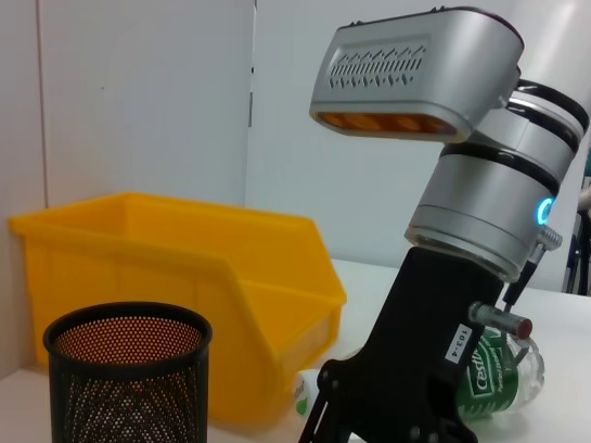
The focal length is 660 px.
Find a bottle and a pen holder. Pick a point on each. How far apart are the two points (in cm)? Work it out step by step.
Bottle: at (495, 368), depth ≈ 44.0 cm
Pen holder: at (130, 413), depth ≈ 30.7 cm
Gap across the image ≈ 21.7 cm
Depth gap = 44.0 - 30.7 = 13.3 cm
Total distance = sqrt(gap across the image^2 + depth gap^2) = sqrt(21.7^2 + 13.3^2) = 25.5 cm
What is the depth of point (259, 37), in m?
0.816
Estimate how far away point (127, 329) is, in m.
0.370
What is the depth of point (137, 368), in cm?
29.7
